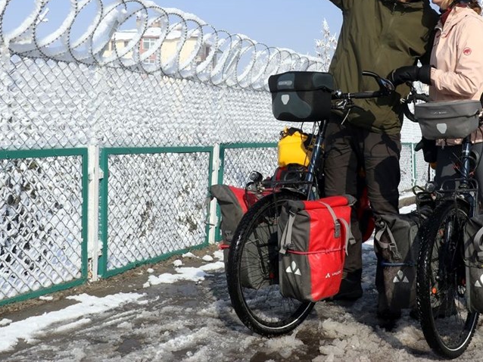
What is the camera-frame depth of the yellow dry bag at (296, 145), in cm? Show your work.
Opposite edges: (294, 127), (294, 164)
Physical size across the line of sight ≈ 22.9 cm
Size in the image = 164 - 127 = 37 px
Focal length ≈ 640 px
Distance from the camera = focal length · physical size / size in the image = 640 · 22.9 / 37 = 396.1 cm
